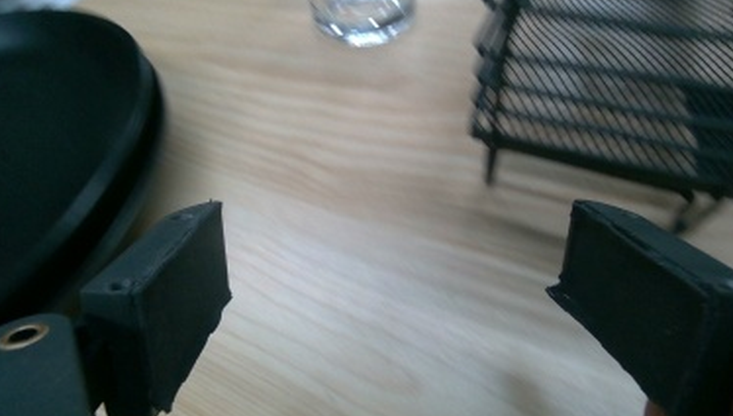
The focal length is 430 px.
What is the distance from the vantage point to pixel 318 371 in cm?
13.0

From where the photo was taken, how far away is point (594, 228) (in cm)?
8.3

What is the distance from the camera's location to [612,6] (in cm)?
21.9

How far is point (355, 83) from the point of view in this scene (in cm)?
20.9

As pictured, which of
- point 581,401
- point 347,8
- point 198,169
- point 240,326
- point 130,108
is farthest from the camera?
point 347,8

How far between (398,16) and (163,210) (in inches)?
5.93

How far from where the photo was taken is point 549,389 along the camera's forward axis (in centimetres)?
12.0

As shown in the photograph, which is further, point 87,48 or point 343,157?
point 87,48

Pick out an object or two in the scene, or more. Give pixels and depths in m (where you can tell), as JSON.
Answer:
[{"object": "wire basket", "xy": [632, 71]}, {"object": "wooden table", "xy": [357, 159], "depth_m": 0.179}]

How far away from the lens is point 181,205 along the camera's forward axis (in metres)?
0.175

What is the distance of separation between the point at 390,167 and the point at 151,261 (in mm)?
118

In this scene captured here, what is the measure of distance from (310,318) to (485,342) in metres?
0.055

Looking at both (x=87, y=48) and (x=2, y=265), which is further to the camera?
(x=87, y=48)

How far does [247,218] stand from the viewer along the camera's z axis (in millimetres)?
167

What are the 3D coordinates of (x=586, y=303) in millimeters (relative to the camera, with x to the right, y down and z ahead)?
(45, 19, 87)

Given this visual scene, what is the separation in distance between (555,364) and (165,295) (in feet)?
0.354

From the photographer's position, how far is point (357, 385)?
0.126 m

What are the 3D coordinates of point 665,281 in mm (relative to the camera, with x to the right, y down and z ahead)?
(47, 12, 67)
